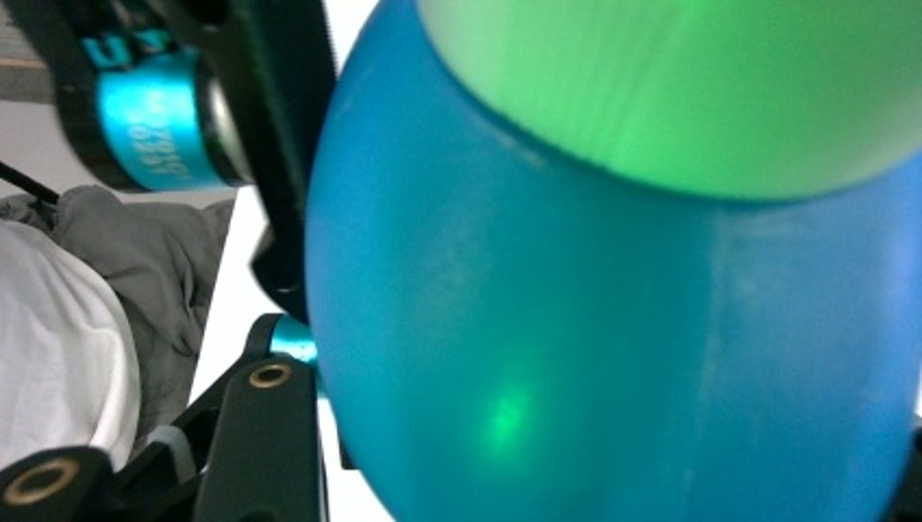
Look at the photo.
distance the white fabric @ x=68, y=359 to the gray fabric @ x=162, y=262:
9.4 cm.
